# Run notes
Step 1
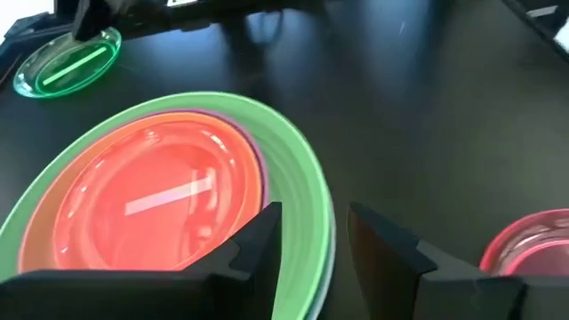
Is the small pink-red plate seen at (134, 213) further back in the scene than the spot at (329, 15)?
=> no
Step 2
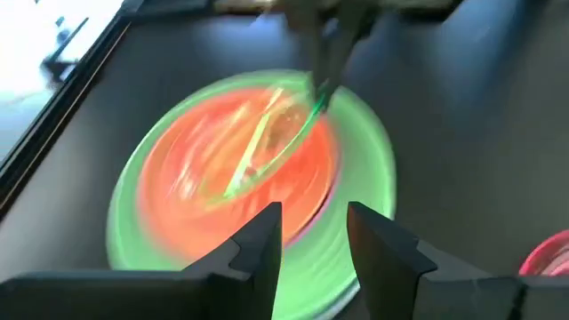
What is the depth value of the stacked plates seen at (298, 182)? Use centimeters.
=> 27.4 centimeters
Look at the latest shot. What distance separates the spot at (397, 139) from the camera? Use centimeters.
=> 31.1 centimeters
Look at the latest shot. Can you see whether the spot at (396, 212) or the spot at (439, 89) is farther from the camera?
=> the spot at (439, 89)
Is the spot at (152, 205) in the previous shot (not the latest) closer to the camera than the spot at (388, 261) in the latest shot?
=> no
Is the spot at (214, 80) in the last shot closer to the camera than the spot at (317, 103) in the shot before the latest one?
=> no
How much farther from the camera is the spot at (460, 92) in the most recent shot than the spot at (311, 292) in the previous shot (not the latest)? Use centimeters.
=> 14.7 centimeters
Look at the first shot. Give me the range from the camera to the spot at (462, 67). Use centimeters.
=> 31.5 centimeters
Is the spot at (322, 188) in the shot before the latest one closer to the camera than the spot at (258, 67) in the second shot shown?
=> yes
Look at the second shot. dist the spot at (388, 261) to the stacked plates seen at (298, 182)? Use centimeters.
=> 20.4 centimeters
